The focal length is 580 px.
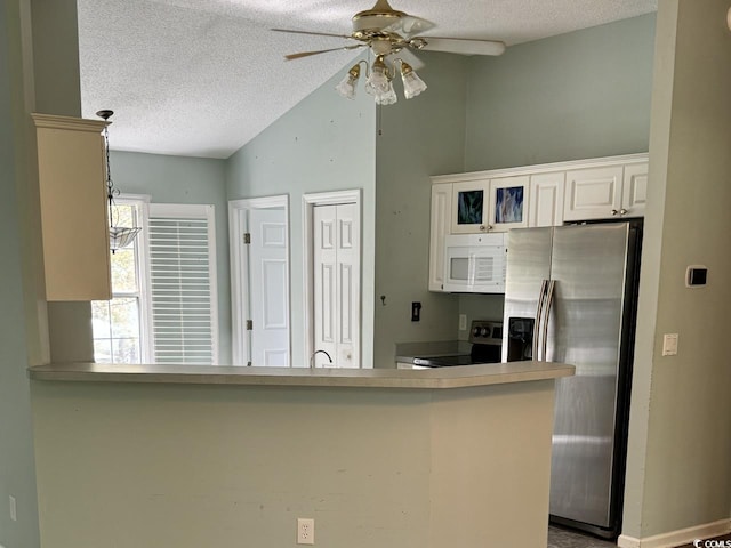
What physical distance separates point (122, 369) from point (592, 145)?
10.6 feet

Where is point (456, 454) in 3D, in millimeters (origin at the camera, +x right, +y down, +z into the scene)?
(368, 734, 2350)

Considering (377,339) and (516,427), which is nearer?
(516,427)

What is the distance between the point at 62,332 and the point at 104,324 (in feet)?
8.81

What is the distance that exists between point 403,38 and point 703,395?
8.19ft

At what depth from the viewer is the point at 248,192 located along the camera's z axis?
5.41 metres

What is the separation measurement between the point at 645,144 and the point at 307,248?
2.58 metres

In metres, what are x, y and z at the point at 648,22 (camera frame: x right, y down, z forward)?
(1.77, -1.58, 3.64)

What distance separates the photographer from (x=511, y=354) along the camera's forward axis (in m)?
3.66

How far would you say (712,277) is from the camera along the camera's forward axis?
3164 millimetres

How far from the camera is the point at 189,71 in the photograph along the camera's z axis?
4043 mm

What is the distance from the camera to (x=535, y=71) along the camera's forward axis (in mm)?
4238

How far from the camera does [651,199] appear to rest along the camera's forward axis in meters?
3.02

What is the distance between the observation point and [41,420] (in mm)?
2385

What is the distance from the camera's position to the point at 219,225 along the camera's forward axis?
5637 mm

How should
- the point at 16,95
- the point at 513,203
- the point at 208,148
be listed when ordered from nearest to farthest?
the point at 16,95, the point at 513,203, the point at 208,148

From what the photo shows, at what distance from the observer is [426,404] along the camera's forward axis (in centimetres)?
228

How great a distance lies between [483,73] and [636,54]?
1.16 meters

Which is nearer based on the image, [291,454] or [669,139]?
[291,454]

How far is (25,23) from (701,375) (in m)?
3.68

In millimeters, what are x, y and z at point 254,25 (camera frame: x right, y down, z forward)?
(-720, -1606, 3748)

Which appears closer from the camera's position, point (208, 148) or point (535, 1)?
point (535, 1)

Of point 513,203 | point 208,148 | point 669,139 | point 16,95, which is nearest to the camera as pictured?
point 16,95
